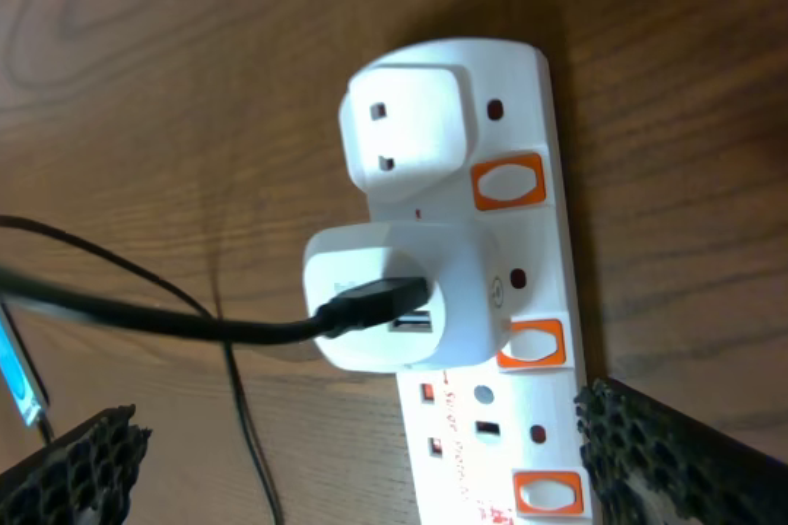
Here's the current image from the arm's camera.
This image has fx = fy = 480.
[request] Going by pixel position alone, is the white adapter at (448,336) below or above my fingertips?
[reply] Above
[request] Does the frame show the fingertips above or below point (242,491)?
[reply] Above
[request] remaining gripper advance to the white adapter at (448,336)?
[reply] About 4.3 cm
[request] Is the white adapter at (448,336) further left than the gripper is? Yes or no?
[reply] No
